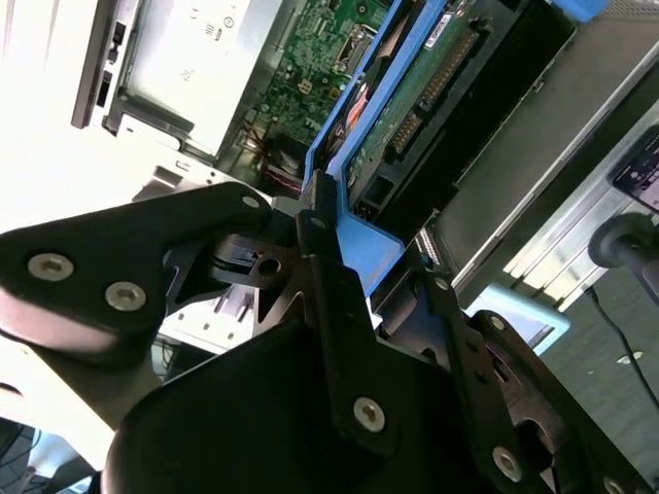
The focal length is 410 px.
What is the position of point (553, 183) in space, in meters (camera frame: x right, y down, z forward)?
(0.176, -0.047, 0.317)

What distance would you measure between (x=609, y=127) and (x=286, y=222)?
0.289 m

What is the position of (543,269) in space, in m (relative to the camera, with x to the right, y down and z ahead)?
(0.298, 0.035, 0.562)

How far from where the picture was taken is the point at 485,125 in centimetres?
12.6

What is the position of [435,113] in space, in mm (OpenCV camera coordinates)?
(33, -40, 126)

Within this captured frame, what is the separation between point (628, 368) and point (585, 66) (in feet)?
6.541

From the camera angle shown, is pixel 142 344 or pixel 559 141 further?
pixel 559 141

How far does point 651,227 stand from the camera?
0.522 metres

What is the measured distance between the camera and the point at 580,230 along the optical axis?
0.531 meters

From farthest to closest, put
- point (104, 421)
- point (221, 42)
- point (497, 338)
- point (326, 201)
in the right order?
point (221, 42) > point (326, 201) > point (497, 338) > point (104, 421)

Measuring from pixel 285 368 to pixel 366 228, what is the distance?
6.6cm

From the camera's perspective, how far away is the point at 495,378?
92 mm

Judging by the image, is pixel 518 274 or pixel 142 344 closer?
pixel 142 344

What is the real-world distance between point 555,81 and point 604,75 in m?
0.082

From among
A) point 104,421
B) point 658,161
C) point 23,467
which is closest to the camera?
point 104,421

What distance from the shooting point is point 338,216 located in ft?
0.445

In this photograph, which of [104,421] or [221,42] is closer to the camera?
[104,421]

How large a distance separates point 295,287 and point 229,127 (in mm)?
244

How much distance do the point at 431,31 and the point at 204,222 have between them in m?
0.099

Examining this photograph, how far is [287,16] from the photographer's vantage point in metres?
0.395

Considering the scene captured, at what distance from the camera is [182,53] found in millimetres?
281

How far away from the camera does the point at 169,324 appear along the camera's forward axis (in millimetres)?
615

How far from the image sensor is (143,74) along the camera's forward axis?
0.288 m
